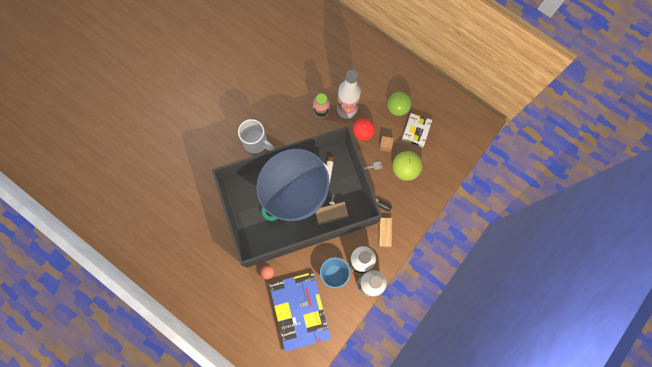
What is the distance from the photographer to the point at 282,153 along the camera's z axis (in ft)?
4.38

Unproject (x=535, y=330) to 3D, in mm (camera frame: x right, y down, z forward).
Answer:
(452, 317, 1109)

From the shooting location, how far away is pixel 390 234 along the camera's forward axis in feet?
4.63

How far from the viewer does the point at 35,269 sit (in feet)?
7.54

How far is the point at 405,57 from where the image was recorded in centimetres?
155.8

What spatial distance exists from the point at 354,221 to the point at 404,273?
38.03 inches

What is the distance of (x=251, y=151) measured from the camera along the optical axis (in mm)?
1462

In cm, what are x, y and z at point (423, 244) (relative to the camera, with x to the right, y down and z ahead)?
(44.3, 27.7, 234.8)

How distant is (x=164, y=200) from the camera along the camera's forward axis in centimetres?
144.8

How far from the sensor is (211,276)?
140.3 centimetres

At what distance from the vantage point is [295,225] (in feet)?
4.71

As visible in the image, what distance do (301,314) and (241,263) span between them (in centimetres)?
21.8

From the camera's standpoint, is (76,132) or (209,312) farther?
(76,132)

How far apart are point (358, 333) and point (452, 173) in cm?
106.0

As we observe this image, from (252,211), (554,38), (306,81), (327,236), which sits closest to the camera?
(327,236)

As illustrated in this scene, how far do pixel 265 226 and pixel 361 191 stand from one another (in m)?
0.29

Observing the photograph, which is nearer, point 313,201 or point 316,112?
point 313,201
